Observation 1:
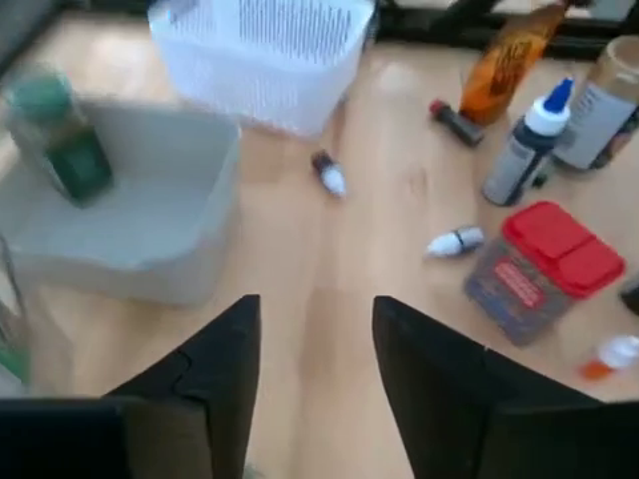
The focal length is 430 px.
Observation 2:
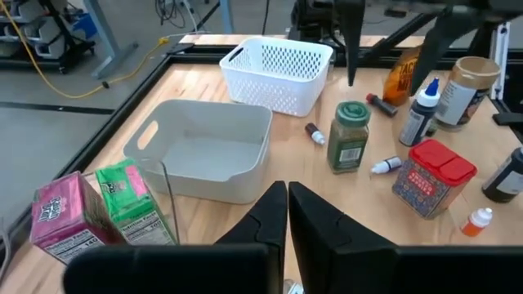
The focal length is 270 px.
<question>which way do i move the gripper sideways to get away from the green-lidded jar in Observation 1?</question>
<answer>Right</answer>
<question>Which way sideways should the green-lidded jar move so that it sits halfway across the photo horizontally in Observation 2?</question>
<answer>Left</answer>
